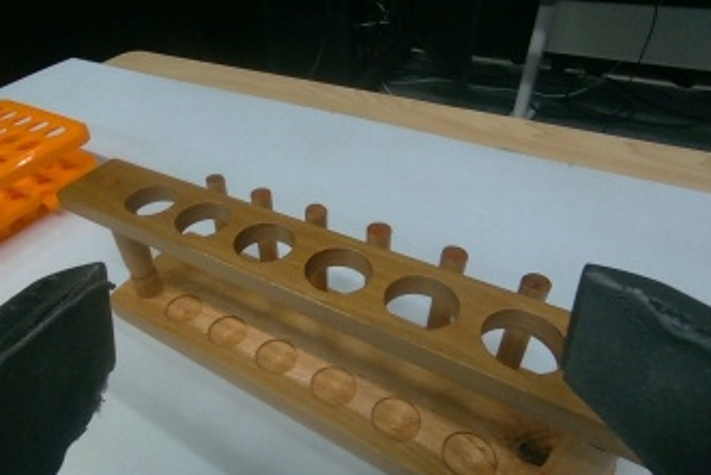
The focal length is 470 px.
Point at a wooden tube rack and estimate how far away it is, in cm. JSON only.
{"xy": [471, 426], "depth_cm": 18.6}
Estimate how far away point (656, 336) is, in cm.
6.6
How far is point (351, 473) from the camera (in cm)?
19.0
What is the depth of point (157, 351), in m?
0.25
